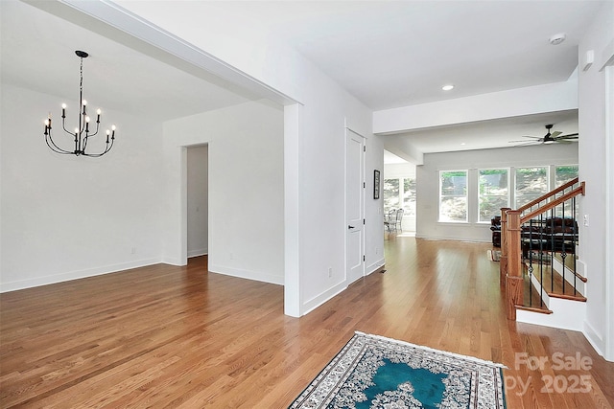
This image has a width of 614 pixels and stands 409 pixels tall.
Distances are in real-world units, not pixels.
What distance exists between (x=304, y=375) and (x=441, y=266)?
4450 mm

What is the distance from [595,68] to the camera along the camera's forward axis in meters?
2.57

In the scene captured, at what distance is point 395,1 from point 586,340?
3.34m

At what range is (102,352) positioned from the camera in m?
2.51

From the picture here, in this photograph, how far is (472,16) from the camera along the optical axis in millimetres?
2588

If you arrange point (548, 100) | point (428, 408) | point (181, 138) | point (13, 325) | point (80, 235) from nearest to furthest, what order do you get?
point (428, 408)
point (13, 325)
point (548, 100)
point (80, 235)
point (181, 138)

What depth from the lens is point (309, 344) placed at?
264 centimetres

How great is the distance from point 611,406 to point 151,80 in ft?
17.3

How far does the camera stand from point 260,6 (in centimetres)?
243

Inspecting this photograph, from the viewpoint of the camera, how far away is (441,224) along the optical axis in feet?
32.5

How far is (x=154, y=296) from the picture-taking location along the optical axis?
397cm

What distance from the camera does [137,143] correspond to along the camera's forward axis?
566 centimetres

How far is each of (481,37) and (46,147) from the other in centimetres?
586

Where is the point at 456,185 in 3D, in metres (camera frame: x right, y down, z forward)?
(4.80, -0.62, 9.73)

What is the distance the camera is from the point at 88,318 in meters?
3.24

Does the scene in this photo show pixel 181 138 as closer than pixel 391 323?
No

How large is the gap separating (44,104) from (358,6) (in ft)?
15.7

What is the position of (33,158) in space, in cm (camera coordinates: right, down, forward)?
(-398, -67, 439)

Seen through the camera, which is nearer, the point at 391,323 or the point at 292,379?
the point at 292,379

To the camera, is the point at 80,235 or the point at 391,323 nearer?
the point at 391,323

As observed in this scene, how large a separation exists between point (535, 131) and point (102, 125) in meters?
9.16

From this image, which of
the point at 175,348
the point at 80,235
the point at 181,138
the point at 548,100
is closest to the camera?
the point at 175,348

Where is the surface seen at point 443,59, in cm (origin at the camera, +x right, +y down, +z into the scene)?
(153, -162, 338)
